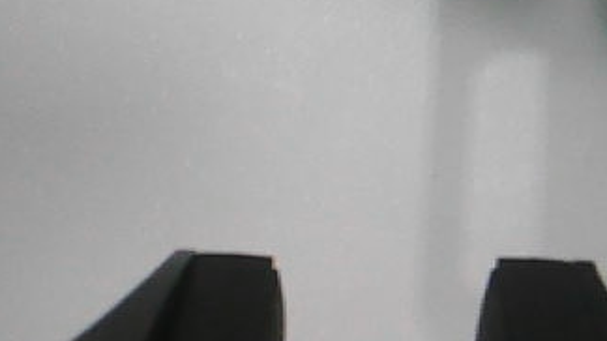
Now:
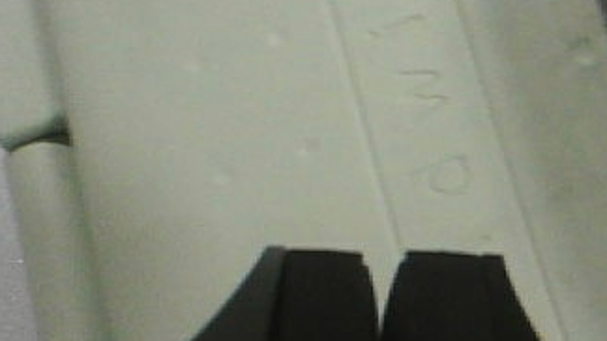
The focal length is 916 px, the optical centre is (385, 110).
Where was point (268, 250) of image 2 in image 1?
on the gripper
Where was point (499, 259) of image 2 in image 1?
on the gripper
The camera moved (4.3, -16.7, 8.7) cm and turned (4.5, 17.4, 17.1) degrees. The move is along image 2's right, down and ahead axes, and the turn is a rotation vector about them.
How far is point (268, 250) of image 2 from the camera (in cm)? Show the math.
In image 1: it moves with the camera, so can't triangulate
Depth by eye ~ 11.4 cm
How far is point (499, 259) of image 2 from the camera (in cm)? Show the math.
In image 1: it moves with the camera, so can't triangulate
Depth by eye ~ 11.3 cm
